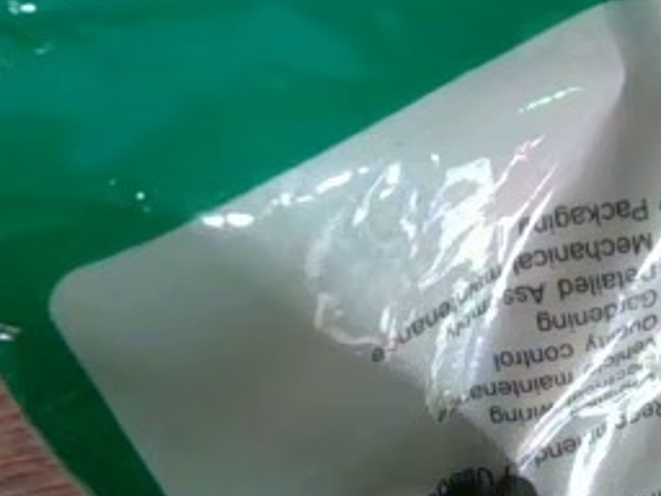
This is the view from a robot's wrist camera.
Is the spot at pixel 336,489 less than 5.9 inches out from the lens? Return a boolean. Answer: true
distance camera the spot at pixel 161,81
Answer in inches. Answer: around 2.8 inches
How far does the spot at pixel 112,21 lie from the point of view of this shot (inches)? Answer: around 2.7 inches
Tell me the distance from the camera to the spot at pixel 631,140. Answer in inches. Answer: around 3.2 inches
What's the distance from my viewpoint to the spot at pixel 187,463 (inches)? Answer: around 3.4 inches
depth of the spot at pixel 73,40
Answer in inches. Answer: around 2.7 inches
